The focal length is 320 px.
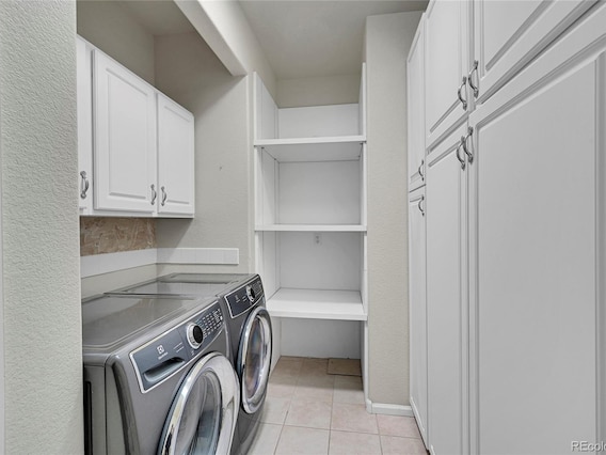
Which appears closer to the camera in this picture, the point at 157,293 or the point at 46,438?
the point at 46,438

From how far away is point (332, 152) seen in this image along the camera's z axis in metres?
2.49

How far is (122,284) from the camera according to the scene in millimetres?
1899

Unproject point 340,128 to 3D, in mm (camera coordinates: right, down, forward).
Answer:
(334, -876, 2850)

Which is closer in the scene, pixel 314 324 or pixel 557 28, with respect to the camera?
pixel 557 28

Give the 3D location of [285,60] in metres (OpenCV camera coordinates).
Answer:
(-0.14, -1.36, 2.62)

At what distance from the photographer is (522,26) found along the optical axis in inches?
27.5

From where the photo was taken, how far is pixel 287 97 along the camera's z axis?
9.64 feet

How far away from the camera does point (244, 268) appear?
2147mm

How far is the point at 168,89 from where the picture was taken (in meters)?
2.23

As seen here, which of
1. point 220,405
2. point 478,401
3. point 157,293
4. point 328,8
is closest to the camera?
point 478,401

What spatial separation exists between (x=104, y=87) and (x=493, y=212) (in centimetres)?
158

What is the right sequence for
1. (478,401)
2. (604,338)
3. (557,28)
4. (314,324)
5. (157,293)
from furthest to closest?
(314,324)
(157,293)
(478,401)
(557,28)
(604,338)

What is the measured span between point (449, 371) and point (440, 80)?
1147 millimetres

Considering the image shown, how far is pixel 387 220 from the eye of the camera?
205 cm

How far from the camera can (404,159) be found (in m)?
2.03

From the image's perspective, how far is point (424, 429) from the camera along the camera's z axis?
1671 mm

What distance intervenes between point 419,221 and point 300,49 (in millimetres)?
1661

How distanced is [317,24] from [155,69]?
1171 mm

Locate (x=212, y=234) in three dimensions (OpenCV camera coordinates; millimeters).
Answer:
(-616, 46, 2185)

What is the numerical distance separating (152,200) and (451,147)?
147 centimetres

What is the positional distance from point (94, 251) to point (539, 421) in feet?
6.37

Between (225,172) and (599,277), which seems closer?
(599,277)
